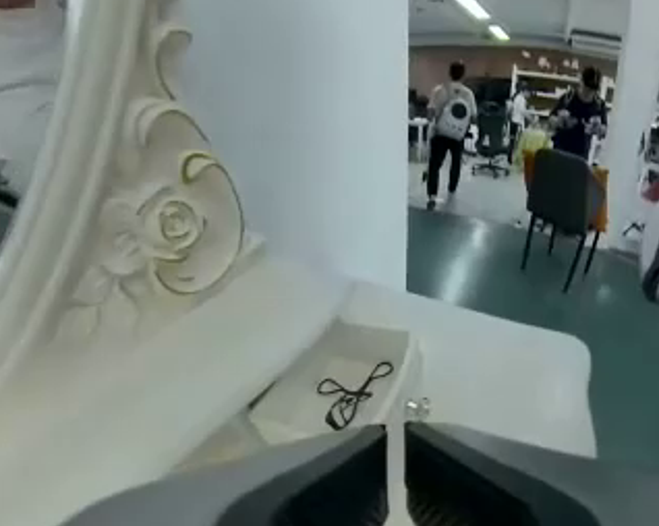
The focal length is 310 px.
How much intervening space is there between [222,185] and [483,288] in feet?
5.896

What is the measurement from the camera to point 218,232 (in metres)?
0.337

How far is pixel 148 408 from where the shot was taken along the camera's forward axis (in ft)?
0.740

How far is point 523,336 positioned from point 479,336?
0.199ft

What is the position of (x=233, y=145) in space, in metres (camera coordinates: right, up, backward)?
(-0.121, 0.145, -0.378)

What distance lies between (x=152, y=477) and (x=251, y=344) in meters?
0.135

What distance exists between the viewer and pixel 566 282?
5.221ft

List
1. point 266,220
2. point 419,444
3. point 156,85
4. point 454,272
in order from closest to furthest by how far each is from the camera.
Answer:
point 419,444 → point 156,85 → point 266,220 → point 454,272

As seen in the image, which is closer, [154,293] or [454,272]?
[154,293]

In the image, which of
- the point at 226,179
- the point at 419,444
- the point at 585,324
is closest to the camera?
the point at 419,444

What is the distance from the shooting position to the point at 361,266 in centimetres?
71.8

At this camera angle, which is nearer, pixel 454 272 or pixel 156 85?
pixel 156 85

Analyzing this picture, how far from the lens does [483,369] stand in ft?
1.073

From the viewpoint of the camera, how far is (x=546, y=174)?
133.2 centimetres

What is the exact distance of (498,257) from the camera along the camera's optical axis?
202.7cm

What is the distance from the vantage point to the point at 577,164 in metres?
1.125

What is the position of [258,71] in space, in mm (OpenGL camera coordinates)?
(-98, 248, -378)

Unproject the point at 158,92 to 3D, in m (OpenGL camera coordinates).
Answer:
(-0.151, 0.147, -0.245)

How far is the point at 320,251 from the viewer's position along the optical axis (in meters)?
0.578

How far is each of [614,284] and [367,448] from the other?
234.5 cm

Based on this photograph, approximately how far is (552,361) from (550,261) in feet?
6.612

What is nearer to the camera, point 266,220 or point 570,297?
point 266,220

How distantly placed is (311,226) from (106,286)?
1.130ft
